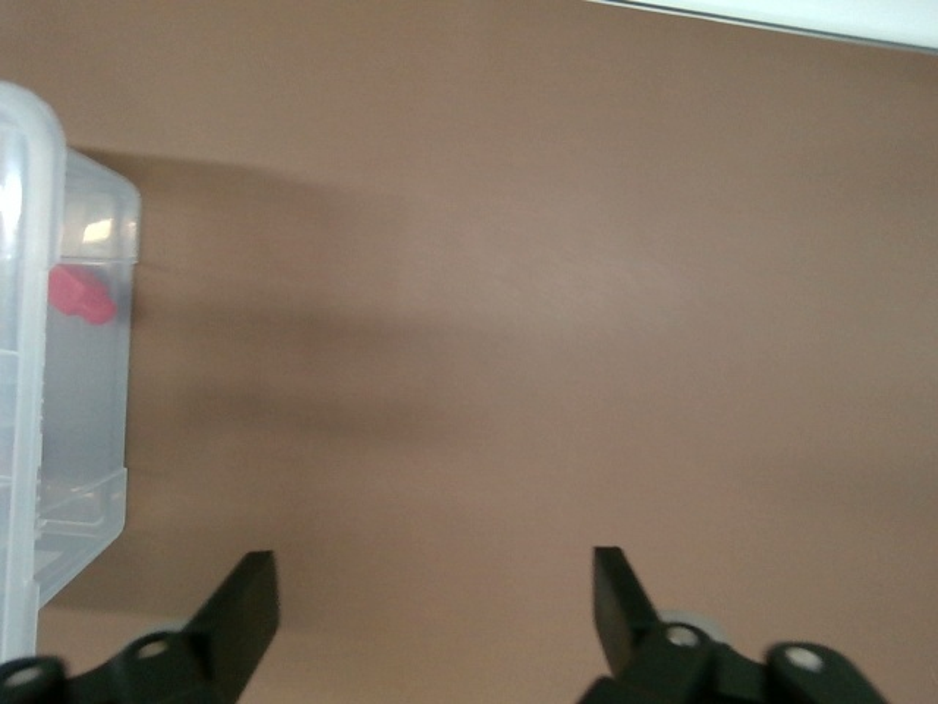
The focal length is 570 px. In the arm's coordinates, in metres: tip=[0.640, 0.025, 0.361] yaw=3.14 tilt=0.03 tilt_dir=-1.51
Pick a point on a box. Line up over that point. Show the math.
Box: pixel (63, 392)
Spot straight below the gripper: (458, 386)
Gap right in the picture ≈ -0.327 m
Gap up in the picture ≈ 0.006 m
Picture right, in the arm's axes = (cos(yaw), sin(yaw)) = (cos(3.14), sin(3.14)) = (-1.000, 0.002)
Picture up, in the arm's axes = (-sin(yaw), cos(yaw)) = (-0.002, -1.000)
Move = gap right × picture right + gap up × picture up = -0.327 × (-1.000, 0.002) + 0.006 × (-0.002, -1.000) = (0.327, -0.007) m
Target = tip + move = (0.640, 0.025) + (0.327, -0.007) = (0.967, 0.018) m
Length of the move = √(0.327² + (-0.007)²) = 0.327 m
Already lined up (within 0.02 m)? 0.327 ≥ 0.02, so no
